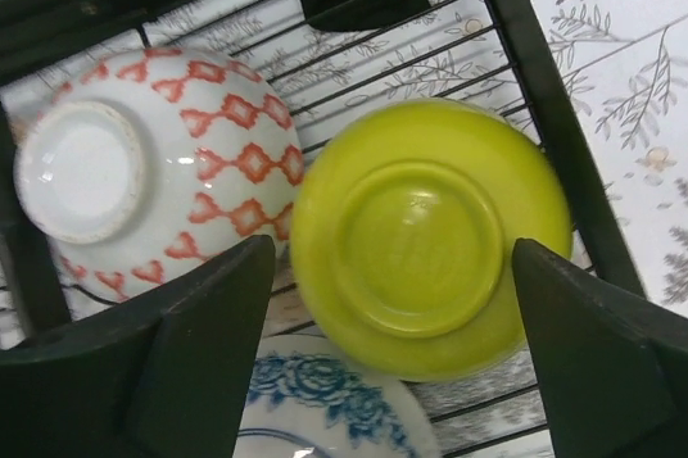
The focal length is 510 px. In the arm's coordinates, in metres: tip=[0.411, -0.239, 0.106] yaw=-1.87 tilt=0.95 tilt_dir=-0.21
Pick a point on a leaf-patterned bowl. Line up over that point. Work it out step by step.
Leaf-patterned bowl: pixel (327, 424)
Spot straight below the gripper: (393, 248)
Error right in the picture ≈ -0.026 m
Error up in the picture ≈ -0.061 m
Picture right, in the arm's axes = (cos(yaw), sin(yaw)) = (cos(-1.87), sin(-1.87)) = (-0.295, -0.956)
Picture up, in the arm's axes = (-sin(yaw), cos(yaw)) = (0.956, -0.295)
Move = error right × picture right + error up × picture up = -0.026 × (-0.295, -0.956) + (-0.061) × (0.956, -0.295) = (-0.051, 0.043) m
New position = tip + move = (0.411, -0.239) + (-0.051, 0.043) = (0.360, -0.196) m
Length of the move = √((-0.051)² + 0.043²) = 0.067 m
Lined up already (within 0.02 m)? 0.067 ≥ 0.02, so no
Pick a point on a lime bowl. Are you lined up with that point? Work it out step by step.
Lime bowl: pixel (416, 202)
Spot straight below the gripper: (393, 248)
Error right in the picture ≈ 0.007 m
Error up in the picture ≈ 0.015 m
Picture right, in the arm's axes = (cos(yaw), sin(yaw)) = (cos(-1.87), sin(-1.87)) = (-0.295, -0.956)
Picture up, in the arm's axes = (-sin(yaw), cos(yaw)) = (0.956, -0.295)
Move = error right × picture right + error up × picture up = 0.007 × (-0.295, -0.956) + 0.015 × (0.956, -0.295) = (0.012, -0.011) m
New position = tip + move = (0.411, -0.239) + (0.012, -0.011) = (0.423, -0.250) m
Length of the move = √(0.012² + (-0.011)²) = 0.016 m
Lined up (within 0.02 m)? 0.016 < 0.02, so yes
